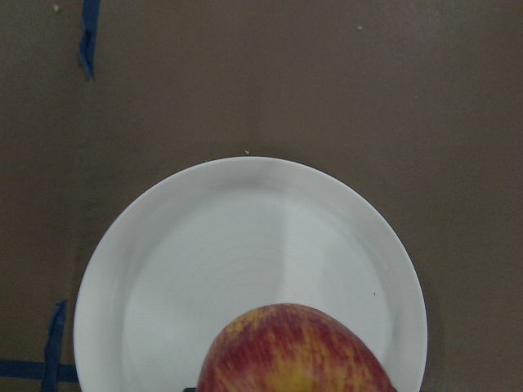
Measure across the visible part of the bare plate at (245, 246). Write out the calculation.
True size: about 17.5 cm
Opposite edges: (84, 274), (415, 274)
Size in the image = 415 - 84 = 331 px
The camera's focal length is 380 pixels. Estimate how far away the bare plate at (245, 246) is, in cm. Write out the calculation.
Depth = focal length * true size / size in the image = 380 * 17.5 / 331 = 20.1 cm
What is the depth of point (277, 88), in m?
0.227
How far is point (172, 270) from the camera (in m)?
0.211
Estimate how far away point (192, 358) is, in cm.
20.9
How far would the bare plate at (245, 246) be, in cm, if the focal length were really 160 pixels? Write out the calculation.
Depth = focal length * true size / size in the image = 160 * 17.5 / 331 = 8.5 cm
